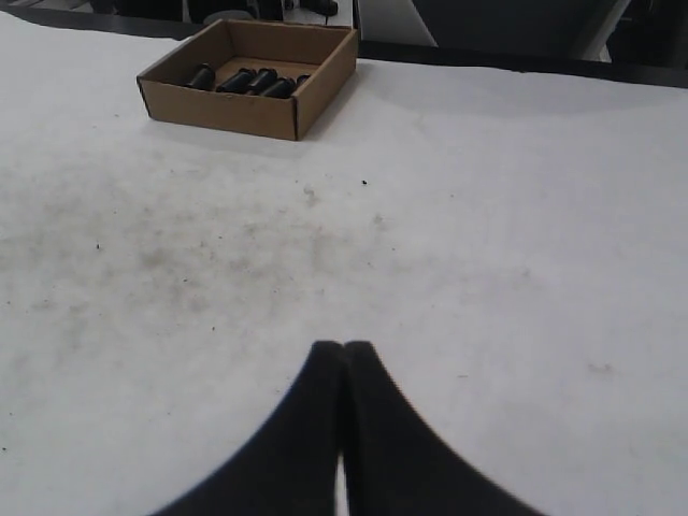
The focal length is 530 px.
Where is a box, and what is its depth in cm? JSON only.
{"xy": [220, 111], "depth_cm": 45.5}
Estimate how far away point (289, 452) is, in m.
0.07
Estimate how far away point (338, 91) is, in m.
0.51
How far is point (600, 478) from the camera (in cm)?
22.5
